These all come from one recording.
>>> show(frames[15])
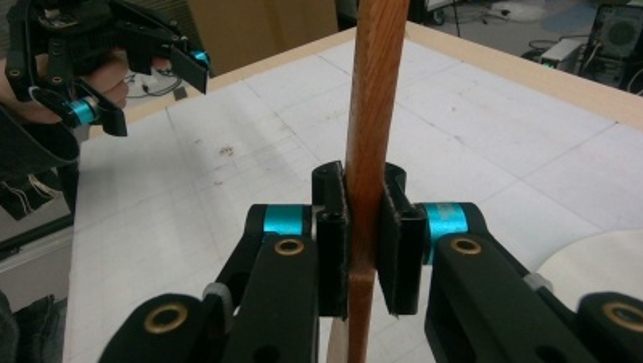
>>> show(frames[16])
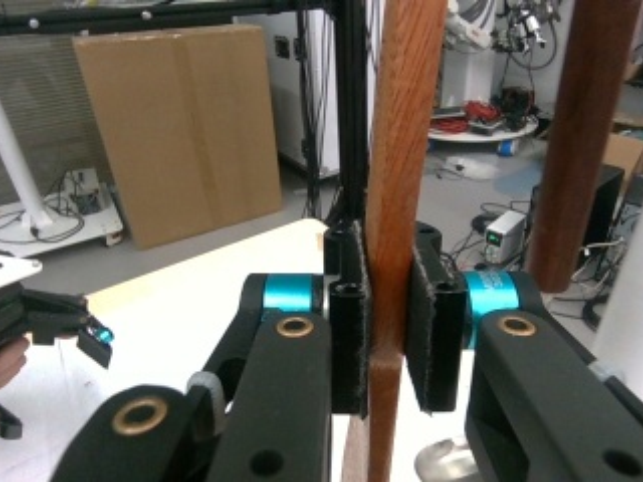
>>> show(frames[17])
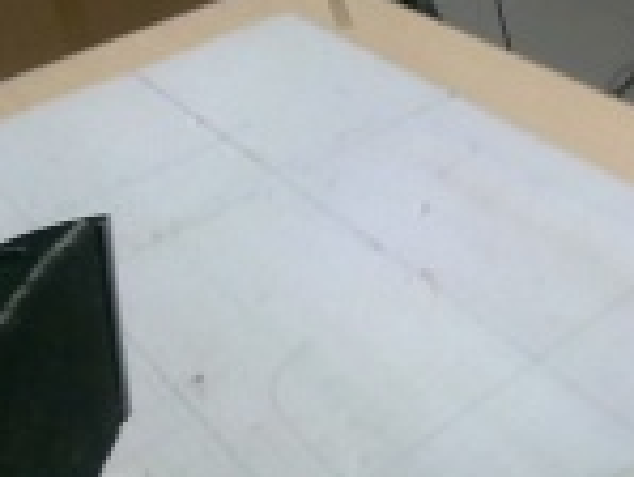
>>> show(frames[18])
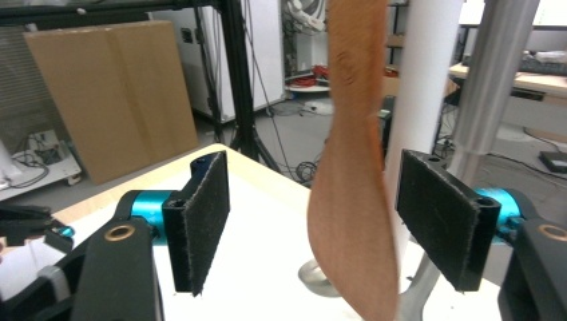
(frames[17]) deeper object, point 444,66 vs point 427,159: Point 444,66.
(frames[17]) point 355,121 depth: 22.7 inches.
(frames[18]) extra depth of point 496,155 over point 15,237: 60.4 inches.
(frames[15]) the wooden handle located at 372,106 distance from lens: 3.2 inches.
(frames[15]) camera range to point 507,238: 10.0 inches.
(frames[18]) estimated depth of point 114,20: 68.9 inches.
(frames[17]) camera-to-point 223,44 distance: 27.2 inches.
